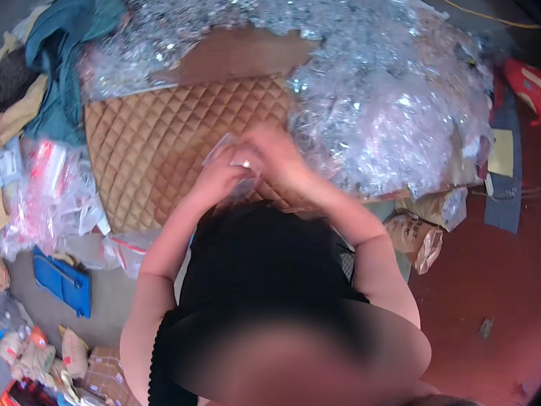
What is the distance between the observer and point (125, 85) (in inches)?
18.97

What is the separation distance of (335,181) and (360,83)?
0.32m

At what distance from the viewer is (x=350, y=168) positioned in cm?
64.0

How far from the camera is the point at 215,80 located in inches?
22.39

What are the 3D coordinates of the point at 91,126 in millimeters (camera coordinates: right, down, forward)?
(-489, -214, 425)

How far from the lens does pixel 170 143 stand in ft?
1.88

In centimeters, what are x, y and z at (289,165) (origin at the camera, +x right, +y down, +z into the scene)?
(3.1, -6.1, 35.1)

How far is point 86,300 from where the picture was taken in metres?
1.21

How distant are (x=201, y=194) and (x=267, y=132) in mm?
164

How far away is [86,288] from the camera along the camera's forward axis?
119.1 cm

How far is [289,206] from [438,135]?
2.234 feet

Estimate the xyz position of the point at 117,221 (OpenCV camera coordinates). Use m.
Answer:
(-0.483, 0.059, 0.574)

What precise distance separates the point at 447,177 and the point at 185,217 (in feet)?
3.60

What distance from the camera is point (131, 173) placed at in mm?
554

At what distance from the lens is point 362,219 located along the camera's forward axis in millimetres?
387

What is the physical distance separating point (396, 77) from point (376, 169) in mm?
340

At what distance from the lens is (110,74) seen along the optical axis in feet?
1.43
